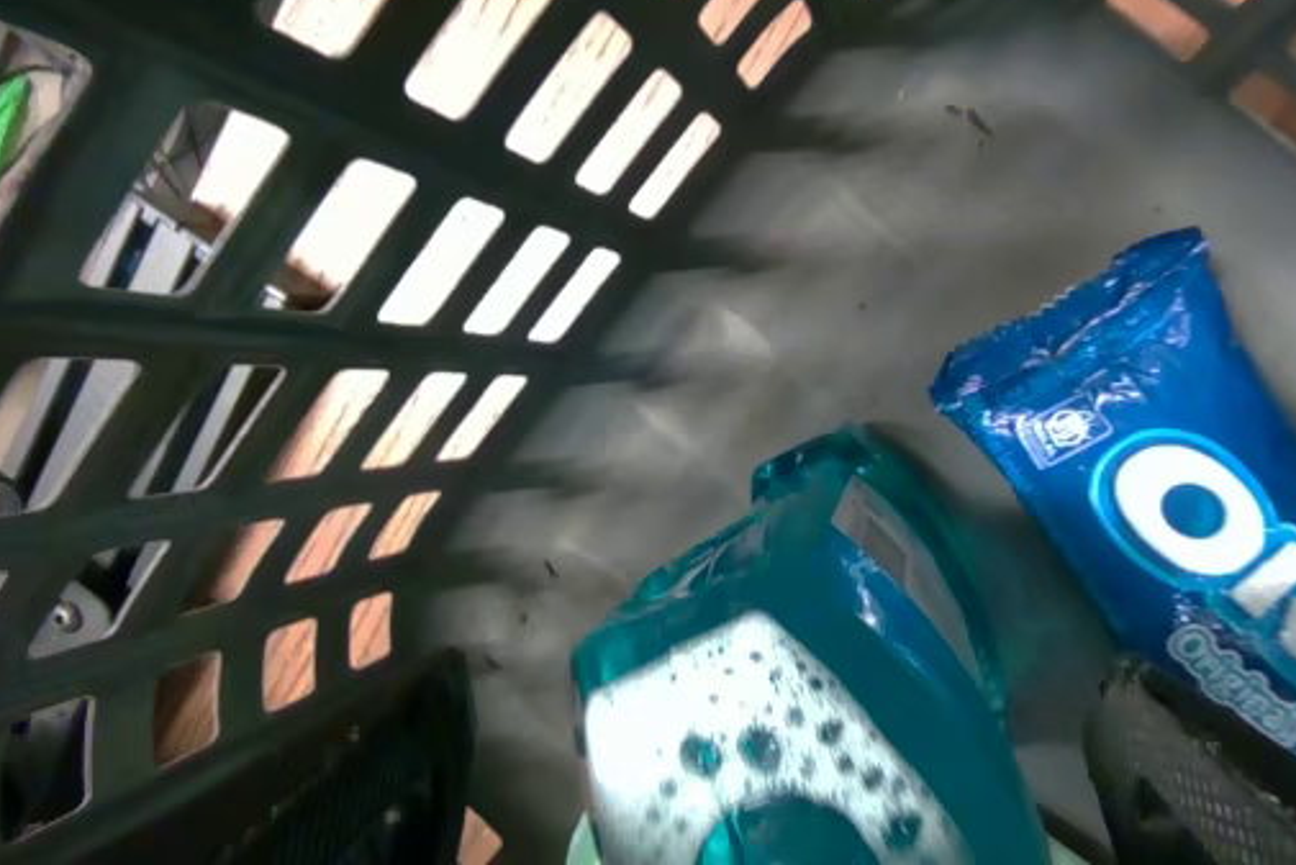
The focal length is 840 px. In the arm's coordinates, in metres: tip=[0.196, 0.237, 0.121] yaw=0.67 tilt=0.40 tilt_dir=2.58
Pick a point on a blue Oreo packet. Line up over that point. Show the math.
Blue Oreo packet: pixel (1115, 404)
Where the gripper would land: (775, 677)
Error right in the picture ≈ 0.056 m
Error up in the picture ≈ 0.029 m
Picture right, in the arm's axes = (cos(yaw), sin(yaw)) = (cos(0.67), sin(0.67)) = (0.784, 0.621)
Picture up, in the arm's axes = (-sin(yaw), cos(yaw)) = (-0.621, 0.784)
Move = error right × picture right + error up × picture up = 0.056 × (0.784, 0.621) + 0.029 × (-0.621, 0.784) = (0.026, 0.058) m
Target = tip + move = (0.196, 0.237) + (0.026, 0.058) = (0.222, 0.295) m
Distance to move = √(0.026² + 0.058²) = 0.064 m
Lined up to begin with (within 0.02 m)? 0.064 ≥ 0.02, so no
